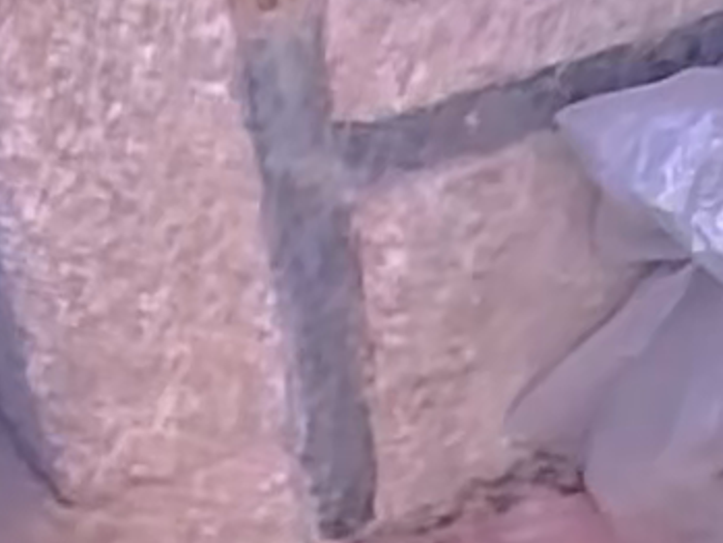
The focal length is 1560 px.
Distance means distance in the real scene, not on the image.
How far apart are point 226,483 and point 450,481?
0.12 metres

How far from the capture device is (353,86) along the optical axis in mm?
629

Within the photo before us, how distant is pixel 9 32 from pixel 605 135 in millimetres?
252

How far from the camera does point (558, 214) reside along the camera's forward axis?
0.72 m

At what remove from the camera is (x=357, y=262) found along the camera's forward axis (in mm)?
668

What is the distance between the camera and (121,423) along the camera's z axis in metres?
0.63

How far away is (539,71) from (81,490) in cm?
26.6

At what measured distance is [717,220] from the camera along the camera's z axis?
2.123 feet

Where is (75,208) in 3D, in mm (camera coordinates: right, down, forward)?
(-105, -23, 584)

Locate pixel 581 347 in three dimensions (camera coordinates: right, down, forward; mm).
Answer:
(105, 36, 740)

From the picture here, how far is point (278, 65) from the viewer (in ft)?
1.99

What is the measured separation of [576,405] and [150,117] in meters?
0.28

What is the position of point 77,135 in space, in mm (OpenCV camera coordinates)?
(-102, -48, 573)

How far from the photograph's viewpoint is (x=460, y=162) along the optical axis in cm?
67.6

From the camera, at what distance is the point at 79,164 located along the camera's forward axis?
578 millimetres

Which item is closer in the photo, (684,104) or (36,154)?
(36,154)

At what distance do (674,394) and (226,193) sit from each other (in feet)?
0.83

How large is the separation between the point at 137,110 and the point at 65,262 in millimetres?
63

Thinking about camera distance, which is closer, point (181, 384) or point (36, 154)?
point (36, 154)

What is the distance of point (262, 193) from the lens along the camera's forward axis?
0.62 metres
